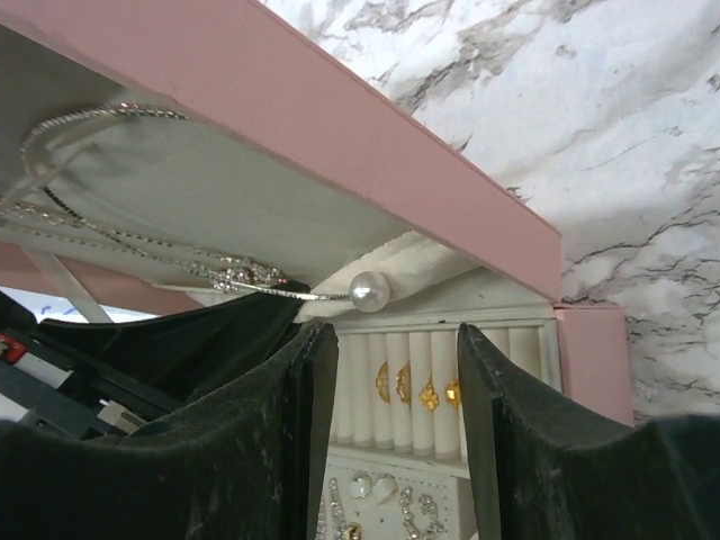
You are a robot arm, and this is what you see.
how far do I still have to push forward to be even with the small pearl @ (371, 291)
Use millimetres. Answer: Along the tool axis, the small pearl @ (371, 291) sits beyond the tool tip by 31 mm.
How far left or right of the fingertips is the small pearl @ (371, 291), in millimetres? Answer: Measured sideways from the fingers, the position of the small pearl @ (371, 291) is 10 mm left.
